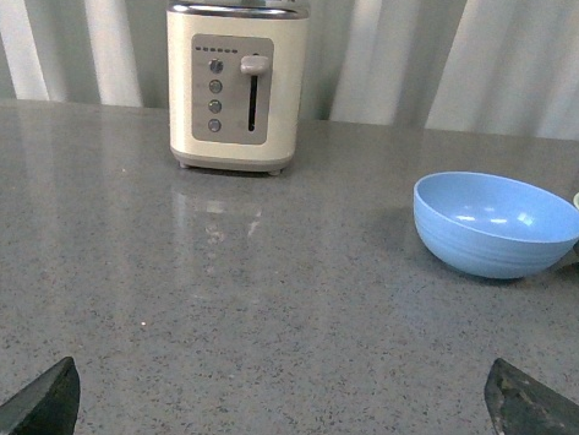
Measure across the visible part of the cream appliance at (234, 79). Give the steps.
True size ≈ 14.2 cm
Opposite edges: (169, 74), (301, 85)
Apparent size = √((301 − 169)² + (85 − 74)²) = 132 px
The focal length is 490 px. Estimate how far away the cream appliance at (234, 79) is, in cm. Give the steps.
Distance from the camera = focal length × true size / apparent size = 490 × 14.2 / 132 = 52.7 cm
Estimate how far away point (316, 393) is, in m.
0.292
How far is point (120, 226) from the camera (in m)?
0.465
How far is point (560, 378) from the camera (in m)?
0.312
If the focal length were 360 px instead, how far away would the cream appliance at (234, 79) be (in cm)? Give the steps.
Distance from the camera = focal length × true size / apparent size = 360 × 14.2 / 132 = 38.7 cm
